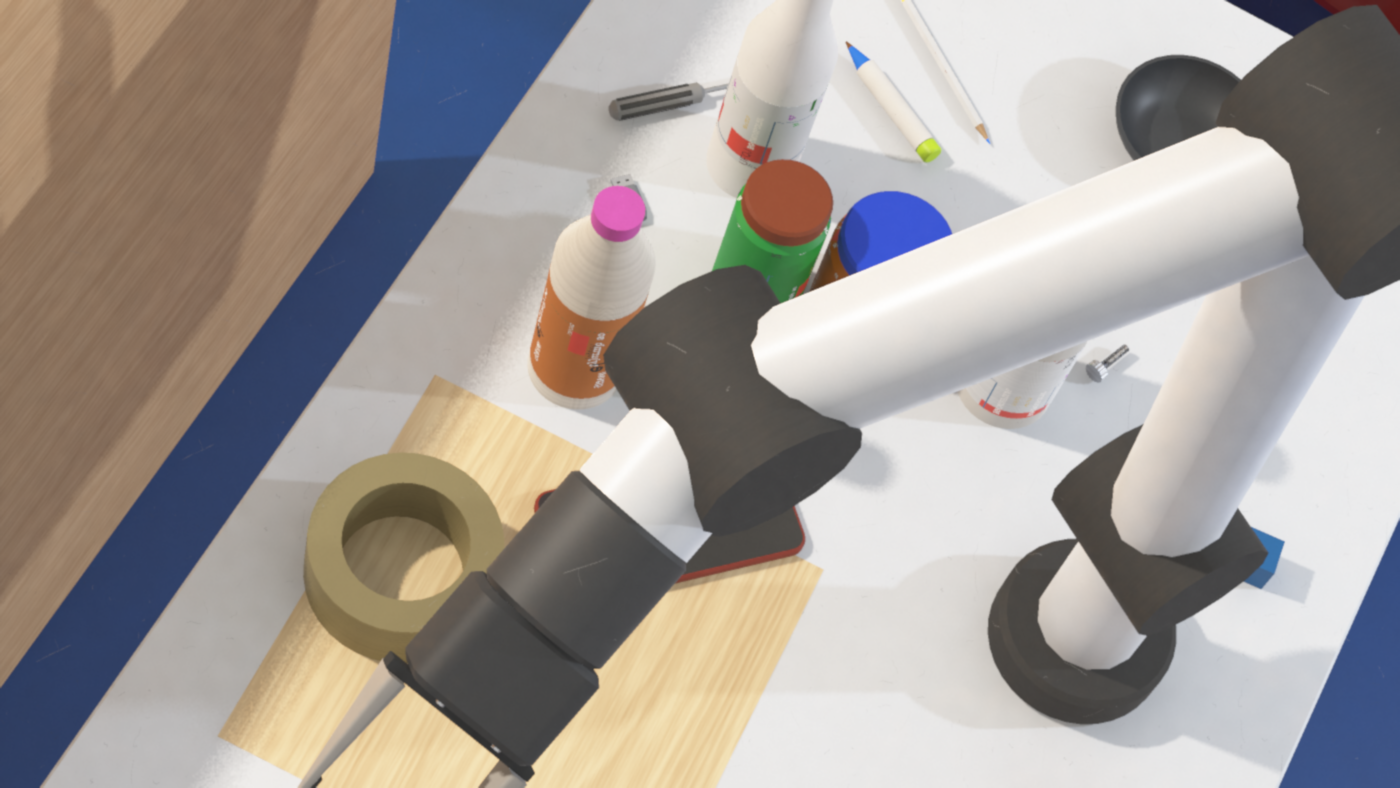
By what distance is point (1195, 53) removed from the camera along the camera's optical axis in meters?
2.029

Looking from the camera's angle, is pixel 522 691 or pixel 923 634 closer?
pixel 522 691

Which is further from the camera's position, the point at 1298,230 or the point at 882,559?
the point at 882,559

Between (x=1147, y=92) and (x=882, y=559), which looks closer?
(x=882, y=559)

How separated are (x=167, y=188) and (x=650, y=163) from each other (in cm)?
50.1

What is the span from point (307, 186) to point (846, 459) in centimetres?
137.2

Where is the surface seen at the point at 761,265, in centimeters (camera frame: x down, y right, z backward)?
(-7.9, 3.8, -178.6)

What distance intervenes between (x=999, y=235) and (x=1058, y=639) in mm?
527

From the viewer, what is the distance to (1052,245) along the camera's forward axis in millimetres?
1257

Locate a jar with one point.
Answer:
(779, 225)

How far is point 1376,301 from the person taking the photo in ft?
6.424

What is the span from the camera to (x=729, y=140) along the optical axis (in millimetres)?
1866

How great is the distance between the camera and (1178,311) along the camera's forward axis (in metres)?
1.928

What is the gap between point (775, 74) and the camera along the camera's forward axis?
178.6 centimetres

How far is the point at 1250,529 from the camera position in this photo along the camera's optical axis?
1.632m

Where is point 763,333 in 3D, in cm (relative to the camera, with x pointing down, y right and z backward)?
(-2.7, 2.9, -130.9)

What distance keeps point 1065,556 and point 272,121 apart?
91.5cm

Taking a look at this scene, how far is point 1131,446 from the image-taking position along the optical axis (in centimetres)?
162.4
